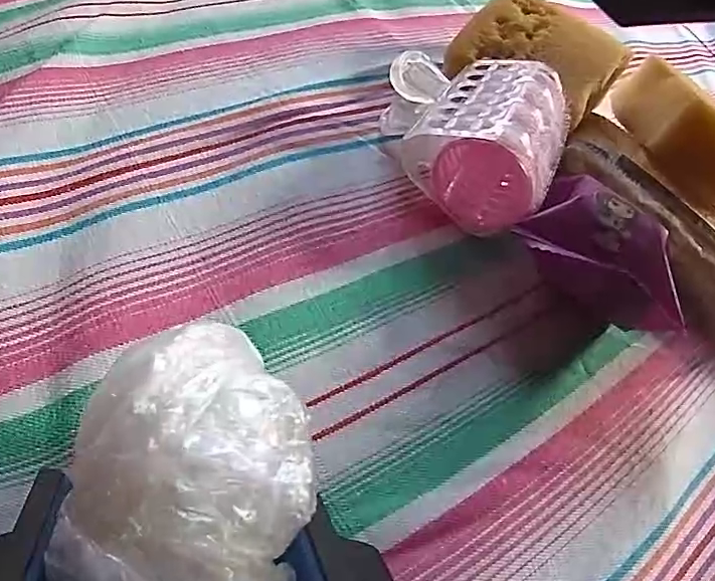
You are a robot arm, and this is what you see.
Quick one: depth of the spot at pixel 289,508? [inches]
3.8 inches
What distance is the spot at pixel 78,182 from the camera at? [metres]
0.164 metres
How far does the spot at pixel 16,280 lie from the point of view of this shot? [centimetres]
13.9 centimetres
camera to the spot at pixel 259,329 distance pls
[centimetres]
15.3 centimetres
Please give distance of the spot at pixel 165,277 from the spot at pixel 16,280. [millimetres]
39 millimetres
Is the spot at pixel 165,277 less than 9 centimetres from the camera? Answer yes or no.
no
